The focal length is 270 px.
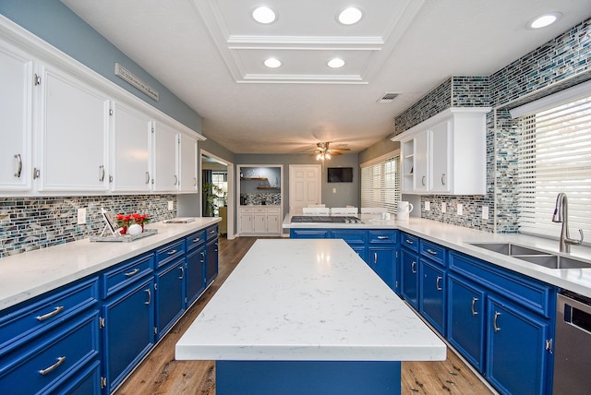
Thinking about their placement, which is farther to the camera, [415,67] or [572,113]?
[415,67]

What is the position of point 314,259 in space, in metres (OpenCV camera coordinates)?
(0.11, 0.36, 1.56)

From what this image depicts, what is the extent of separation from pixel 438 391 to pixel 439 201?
88.8 inches

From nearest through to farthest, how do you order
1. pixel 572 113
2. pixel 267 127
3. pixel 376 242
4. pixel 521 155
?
pixel 572 113
pixel 521 155
pixel 376 242
pixel 267 127

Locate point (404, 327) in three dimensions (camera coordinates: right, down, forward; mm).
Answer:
(328, 389, 799)

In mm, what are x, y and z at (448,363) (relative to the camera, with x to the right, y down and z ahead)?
(1205, 1307, 2104)

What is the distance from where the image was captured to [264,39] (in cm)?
208

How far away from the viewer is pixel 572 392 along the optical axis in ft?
4.17

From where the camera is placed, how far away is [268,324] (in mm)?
809

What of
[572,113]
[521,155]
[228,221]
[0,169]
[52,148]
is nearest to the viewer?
[0,169]

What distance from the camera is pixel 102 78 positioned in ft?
6.11

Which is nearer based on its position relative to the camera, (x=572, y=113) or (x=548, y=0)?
(x=548, y=0)

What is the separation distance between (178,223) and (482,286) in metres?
3.09

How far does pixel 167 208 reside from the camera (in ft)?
11.8

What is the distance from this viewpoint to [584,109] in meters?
1.91

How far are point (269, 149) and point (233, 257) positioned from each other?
3.19 metres

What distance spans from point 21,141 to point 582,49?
11.3 feet

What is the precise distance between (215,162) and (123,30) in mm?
7235

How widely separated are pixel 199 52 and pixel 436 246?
8.79 feet

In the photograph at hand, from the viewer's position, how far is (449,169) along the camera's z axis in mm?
2760

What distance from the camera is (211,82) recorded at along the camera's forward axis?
2848 mm

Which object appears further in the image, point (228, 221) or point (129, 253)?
point (228, 221)

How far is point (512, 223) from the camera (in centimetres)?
250
